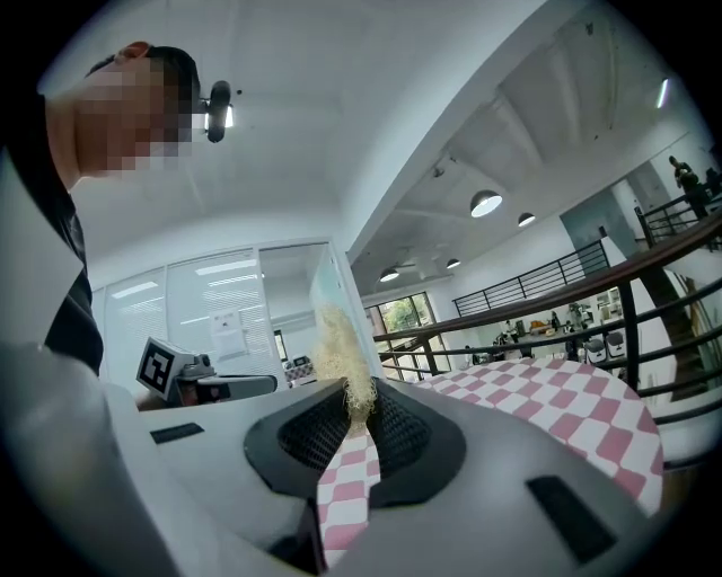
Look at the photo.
the spot at pixel 455,287 behind the spot at pixel 315,207 (depth) - 16.5 feet
the spot at pixel 411,281 z-depth - 20.0 feet
proximity winner the spot at pixel 369,282 vs the spot at pixel 386,134 - The spot at pixel 386,134
